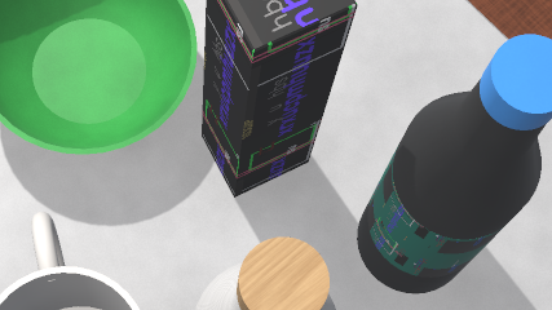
Measured from the camera, the bottle at (464,168) is 0.468 metres away.
The box at (270,56) sits 0.462 metres from the camera.
The real-world distance between the bottle at (464,168) and pixel (194,100) is approximately 0.221 metres.
The z-distance from the camera to pixel (433,240) is 0.525 metres.
